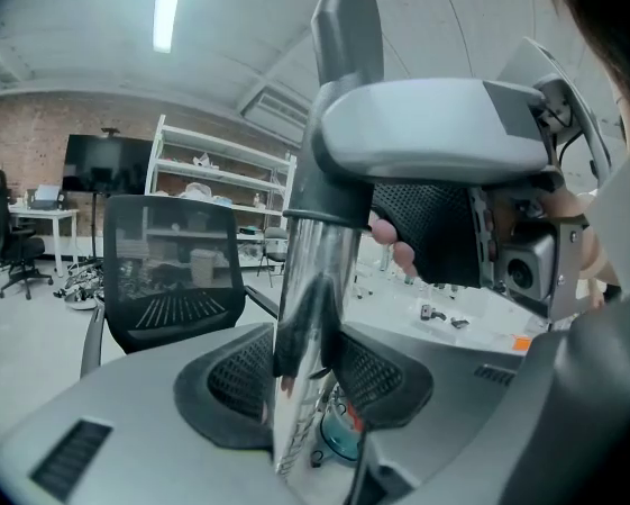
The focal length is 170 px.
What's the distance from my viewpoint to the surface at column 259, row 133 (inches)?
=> 112.7 in
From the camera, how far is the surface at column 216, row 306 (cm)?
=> 59.8 cm
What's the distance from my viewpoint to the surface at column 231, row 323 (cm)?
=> 68.5 cm
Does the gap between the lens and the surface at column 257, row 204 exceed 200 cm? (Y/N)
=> Y
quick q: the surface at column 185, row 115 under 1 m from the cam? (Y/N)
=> N
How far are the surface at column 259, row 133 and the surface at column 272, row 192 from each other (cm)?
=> 126.4 cm
